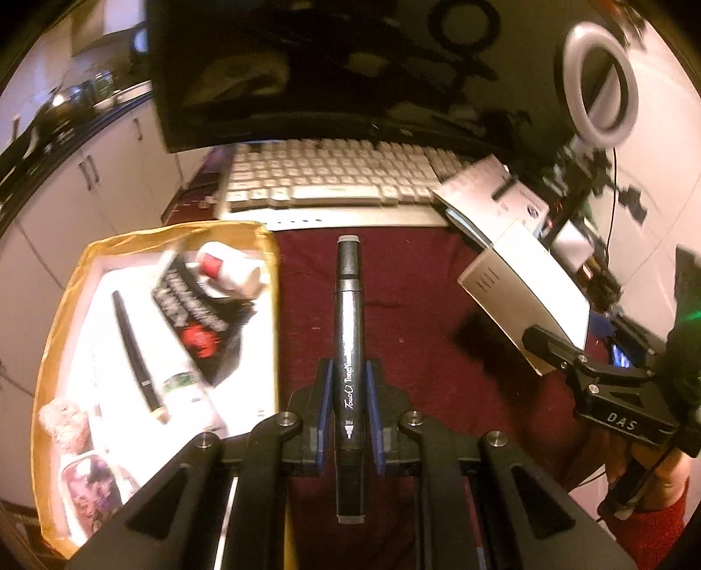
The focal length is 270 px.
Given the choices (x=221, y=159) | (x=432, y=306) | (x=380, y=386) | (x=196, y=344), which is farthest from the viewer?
(x=221, y=159)

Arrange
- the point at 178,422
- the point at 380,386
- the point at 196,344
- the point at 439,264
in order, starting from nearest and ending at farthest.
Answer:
the point at 380,386 < the point at 178,422 < the point at 196,344 < the point at 439,264

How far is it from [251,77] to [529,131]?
1.478 feet

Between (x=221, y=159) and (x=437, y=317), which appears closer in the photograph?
(x=437, y=317)

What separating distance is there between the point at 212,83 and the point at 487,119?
15.81 inches

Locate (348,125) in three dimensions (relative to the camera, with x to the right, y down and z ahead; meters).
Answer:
(-0.002, -0.239, 0.325)

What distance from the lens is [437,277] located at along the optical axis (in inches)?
10.66

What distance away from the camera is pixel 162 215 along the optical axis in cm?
121.6

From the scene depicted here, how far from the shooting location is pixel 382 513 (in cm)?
13.9

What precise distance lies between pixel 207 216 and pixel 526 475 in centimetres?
35.6

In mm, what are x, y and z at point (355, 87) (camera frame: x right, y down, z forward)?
(8, -270, 274)

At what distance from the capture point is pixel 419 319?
0.781 feet

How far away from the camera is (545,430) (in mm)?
179

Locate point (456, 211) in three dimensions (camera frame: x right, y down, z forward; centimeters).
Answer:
(13.2, -10.4, 30.5)

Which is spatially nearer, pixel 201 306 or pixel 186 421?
pixel 186 421

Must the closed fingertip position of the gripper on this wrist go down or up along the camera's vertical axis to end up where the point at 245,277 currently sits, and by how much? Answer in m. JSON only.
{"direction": "up", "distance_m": 0.049}

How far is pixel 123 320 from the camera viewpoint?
182 millimetres

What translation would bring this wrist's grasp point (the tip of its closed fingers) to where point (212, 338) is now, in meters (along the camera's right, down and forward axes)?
(-0.095, -0.005, 0.037)

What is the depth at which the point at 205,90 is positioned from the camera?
8.98 inches

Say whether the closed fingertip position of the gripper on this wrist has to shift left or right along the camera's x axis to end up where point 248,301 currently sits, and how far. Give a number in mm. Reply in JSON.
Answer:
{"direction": "left", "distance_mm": 72}

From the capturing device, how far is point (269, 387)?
14.7cm

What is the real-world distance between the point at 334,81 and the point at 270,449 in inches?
14.60

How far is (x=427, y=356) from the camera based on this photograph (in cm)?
21.7

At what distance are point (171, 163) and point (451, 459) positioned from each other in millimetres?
1776

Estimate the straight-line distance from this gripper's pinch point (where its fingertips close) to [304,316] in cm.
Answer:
10.3

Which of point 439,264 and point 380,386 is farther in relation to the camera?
point 439,264

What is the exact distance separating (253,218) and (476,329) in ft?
0.87
